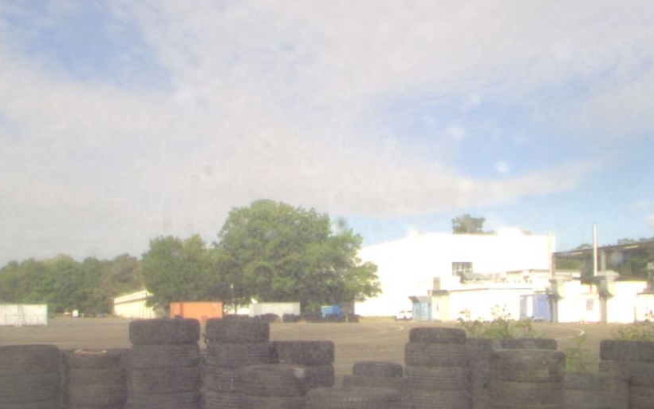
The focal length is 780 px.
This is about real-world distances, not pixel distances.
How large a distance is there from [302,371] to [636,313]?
7282 cm

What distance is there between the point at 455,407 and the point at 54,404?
3.74 metres

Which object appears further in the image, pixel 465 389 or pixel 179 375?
pixel 465 389

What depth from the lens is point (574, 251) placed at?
79723 millimetres

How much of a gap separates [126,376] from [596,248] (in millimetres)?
73816

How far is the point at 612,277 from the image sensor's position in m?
73.6

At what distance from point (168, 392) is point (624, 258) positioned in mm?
78479

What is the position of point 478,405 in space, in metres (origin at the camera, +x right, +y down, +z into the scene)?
(1.62, 2.06, 8.32)

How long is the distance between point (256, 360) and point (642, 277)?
76.5 meters

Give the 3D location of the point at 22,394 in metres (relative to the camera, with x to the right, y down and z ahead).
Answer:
(-2.59, 1.54, 6.37)

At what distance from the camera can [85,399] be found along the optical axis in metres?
6.76

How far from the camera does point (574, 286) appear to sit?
79810 mm

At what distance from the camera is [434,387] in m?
7.52

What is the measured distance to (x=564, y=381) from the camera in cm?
708

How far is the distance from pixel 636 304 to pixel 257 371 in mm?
73269

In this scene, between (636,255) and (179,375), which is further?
(636,255)

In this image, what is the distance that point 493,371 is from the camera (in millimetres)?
8052

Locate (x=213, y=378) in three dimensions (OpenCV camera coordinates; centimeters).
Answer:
(-107, 156, 717)

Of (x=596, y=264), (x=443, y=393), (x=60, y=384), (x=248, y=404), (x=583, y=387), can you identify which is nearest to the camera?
(x=248, y=404)

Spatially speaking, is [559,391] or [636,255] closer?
[559,391]

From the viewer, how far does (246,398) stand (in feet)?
23.2

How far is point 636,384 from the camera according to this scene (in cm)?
864

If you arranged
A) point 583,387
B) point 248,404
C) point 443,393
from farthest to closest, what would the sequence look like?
point 583,387, point 443,393, point 248,404
